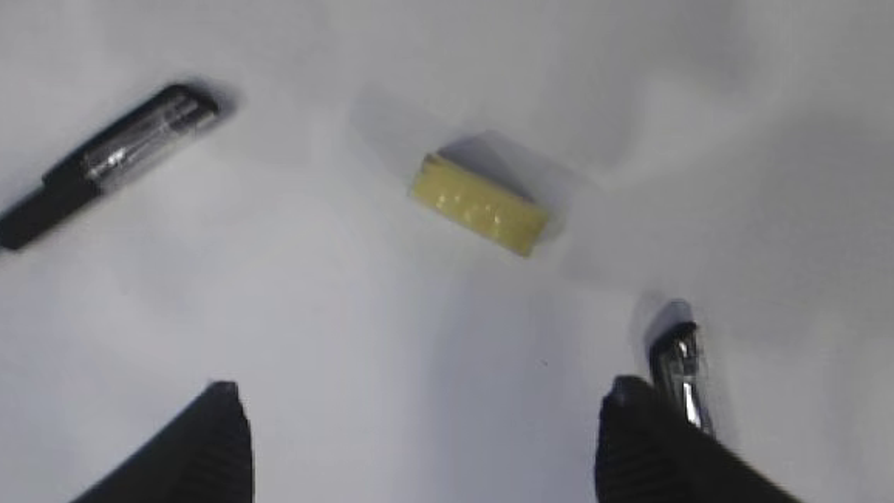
In image terms, is the pen located at (119,153) left of the end effector? True or false? true
How far above or below the gripper's pointing line does the pen located at (119,153) sit in the in-hand camera? 0.012 metres up
Please estimate how far the pen located at (119,153) lies ahead of the gripper tips along its pointing axis. roughly 0.092 metres
